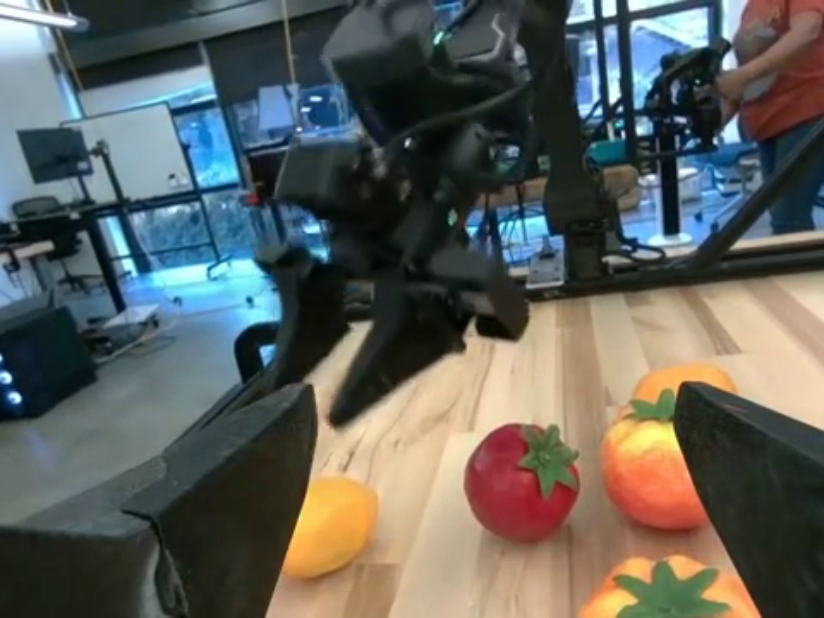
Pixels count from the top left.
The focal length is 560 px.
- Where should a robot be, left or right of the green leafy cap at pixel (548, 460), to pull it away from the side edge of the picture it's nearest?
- left
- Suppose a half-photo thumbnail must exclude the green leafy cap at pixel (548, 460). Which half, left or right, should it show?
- left
